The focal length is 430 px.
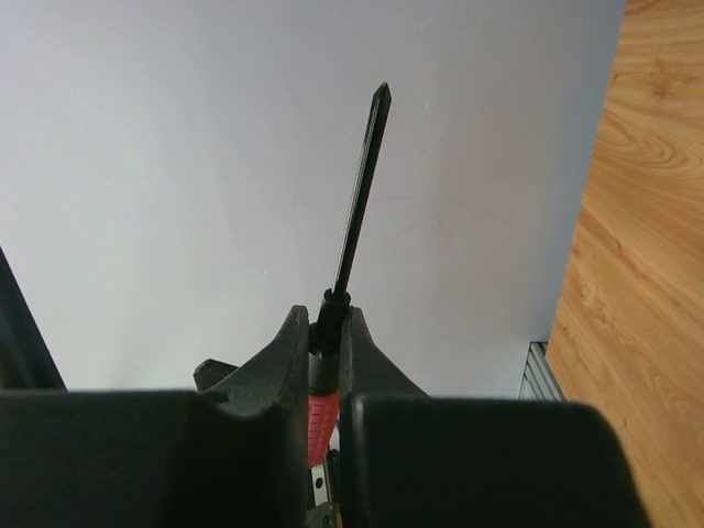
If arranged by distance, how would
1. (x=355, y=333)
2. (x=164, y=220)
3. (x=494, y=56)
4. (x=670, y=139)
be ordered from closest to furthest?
(x=355, y=333), (x=670, y=139), (x=494, y=56), (x=164, y=220)

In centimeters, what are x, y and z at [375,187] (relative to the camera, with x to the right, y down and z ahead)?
(4.1, -11.2, 65.5)

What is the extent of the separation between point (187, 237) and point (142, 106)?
21.0 cm

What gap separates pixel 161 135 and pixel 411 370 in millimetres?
591

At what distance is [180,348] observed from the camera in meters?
0.823

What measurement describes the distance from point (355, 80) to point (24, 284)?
0.694 metres

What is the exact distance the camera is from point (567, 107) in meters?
0.584

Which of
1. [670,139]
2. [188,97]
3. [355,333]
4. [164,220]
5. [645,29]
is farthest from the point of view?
[164,220]

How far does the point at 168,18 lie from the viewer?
56.2 centimetres

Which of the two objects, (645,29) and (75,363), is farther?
(75,363)

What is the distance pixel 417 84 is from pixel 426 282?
12.38 inches

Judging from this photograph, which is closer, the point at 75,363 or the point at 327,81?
the point at 327,81

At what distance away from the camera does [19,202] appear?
0.697 metres

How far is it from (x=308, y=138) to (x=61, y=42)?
1.175 feet

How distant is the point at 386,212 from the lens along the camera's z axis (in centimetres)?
67.3

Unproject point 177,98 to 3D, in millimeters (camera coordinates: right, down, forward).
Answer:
(-245, -233, 607)

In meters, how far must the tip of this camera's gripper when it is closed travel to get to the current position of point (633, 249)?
0.445

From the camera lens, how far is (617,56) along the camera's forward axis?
0.494 meters

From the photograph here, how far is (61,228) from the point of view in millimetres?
714

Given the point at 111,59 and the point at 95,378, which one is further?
the point at 95,378

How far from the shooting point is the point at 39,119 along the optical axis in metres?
0.629

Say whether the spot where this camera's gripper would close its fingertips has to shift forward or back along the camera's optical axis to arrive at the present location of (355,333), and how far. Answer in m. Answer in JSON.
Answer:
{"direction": "back", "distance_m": 0.034}

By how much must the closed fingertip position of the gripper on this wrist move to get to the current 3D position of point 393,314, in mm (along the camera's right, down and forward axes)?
(85, 74, 611)

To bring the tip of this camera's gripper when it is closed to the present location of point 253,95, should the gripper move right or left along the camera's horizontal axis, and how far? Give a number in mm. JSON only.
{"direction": "left", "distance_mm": 128}

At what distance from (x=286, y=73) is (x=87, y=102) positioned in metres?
0.296

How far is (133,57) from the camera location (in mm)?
584

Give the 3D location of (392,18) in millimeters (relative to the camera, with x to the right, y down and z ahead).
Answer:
(56, -314, 550)
